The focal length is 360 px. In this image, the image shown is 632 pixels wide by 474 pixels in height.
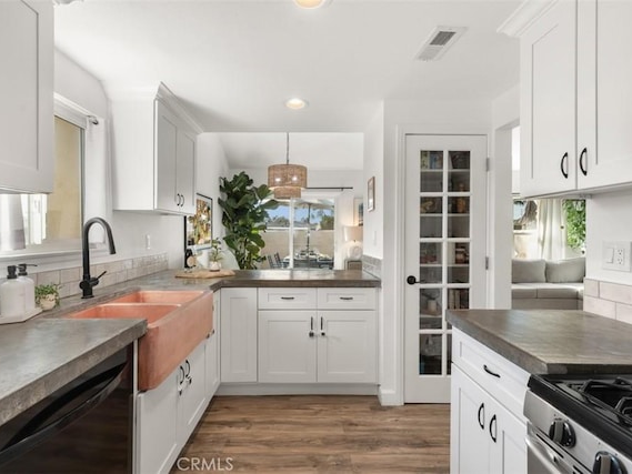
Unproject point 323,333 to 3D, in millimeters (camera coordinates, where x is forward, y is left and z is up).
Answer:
(2886, -58, -763)

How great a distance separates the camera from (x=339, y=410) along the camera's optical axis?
107 inches

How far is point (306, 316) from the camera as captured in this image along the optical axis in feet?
9.48

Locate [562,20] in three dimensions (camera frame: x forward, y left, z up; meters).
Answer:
(1.42, -0.93, 0.82)

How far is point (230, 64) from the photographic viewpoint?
2.15 m

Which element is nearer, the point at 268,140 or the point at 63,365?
the point at 63,365

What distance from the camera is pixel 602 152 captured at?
125 centimetres

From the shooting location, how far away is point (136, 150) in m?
2.49

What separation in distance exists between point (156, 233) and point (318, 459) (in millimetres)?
2225

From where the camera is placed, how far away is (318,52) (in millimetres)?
2029

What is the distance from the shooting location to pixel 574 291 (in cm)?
506

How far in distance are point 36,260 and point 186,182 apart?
1.54 metres

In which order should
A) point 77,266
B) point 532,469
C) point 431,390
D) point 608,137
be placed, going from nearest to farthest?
point 532,469
point 608,137
point 77,266
point 431,390

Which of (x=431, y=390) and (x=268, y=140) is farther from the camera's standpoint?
(x=268, y=140)

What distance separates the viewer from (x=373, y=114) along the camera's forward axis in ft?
10.2

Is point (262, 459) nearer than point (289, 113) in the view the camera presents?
Yes

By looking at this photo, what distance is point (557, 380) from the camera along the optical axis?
3.26 feet

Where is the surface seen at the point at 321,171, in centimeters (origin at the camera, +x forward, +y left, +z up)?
(674, -9, 121)

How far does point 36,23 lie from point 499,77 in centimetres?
250

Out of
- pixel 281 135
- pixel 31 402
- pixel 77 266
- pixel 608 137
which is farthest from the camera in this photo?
pixel 281 135

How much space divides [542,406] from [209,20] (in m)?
1.98

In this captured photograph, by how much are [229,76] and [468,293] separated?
2.35 metres

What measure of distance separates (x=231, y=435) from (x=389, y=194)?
202cm
